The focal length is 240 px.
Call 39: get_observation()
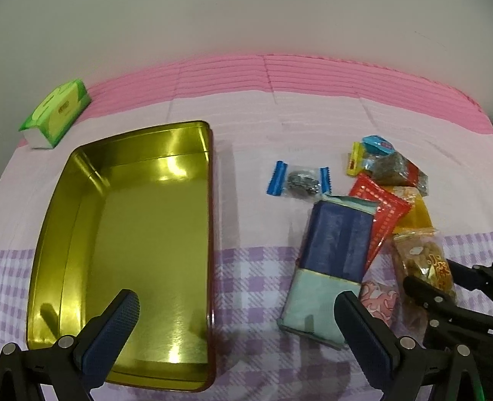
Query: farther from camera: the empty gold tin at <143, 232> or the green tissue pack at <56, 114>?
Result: The farther one is the green tissue pack.
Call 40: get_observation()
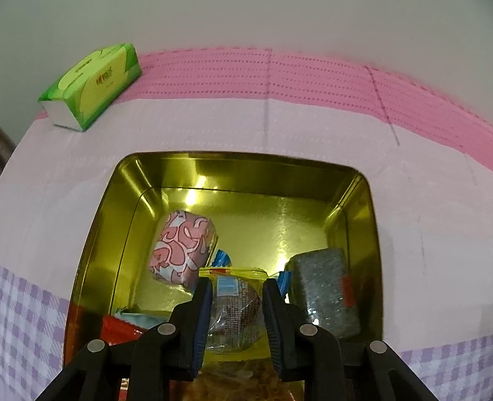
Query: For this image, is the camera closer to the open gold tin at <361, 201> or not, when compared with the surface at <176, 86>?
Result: yes
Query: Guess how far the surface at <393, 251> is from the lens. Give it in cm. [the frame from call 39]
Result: The surface at <393, 251> sits about 18.8 cm away.
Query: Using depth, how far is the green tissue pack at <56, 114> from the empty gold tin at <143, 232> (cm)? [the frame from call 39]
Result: They're about 31.1 cm apart.
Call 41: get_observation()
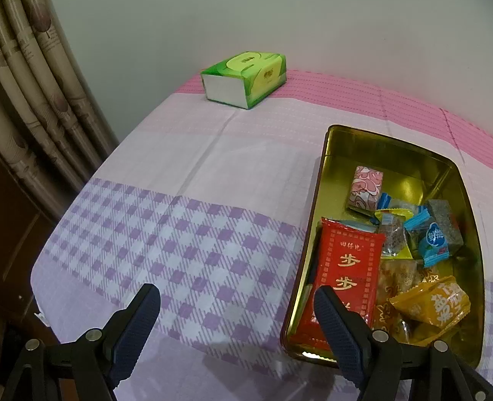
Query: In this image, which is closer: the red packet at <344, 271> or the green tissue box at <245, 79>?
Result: The red packet is nearer the lens.
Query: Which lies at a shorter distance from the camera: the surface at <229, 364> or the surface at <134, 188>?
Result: The surface at <229, 364> is nearer.
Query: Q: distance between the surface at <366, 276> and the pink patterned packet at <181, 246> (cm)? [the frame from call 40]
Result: Somewhere around 11.7 cm.
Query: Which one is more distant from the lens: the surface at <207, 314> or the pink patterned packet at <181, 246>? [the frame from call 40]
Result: I think the pink patterned packet at <181, 246>.
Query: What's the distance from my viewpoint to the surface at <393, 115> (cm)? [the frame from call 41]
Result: Close to 34.0 cm.
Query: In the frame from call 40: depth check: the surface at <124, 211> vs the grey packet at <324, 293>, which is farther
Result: Probably the surface at <124, 211>.
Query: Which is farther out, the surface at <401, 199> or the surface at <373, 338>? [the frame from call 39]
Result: The surface at <401, 199> lies farther out.
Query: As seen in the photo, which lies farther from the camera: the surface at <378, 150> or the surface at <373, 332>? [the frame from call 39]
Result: The surface at <378, 150>.
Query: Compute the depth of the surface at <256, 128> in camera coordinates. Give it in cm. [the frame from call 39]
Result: Depth: 28.8 cm.
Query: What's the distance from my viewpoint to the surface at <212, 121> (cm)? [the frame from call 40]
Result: Looks like 23.6 cm.
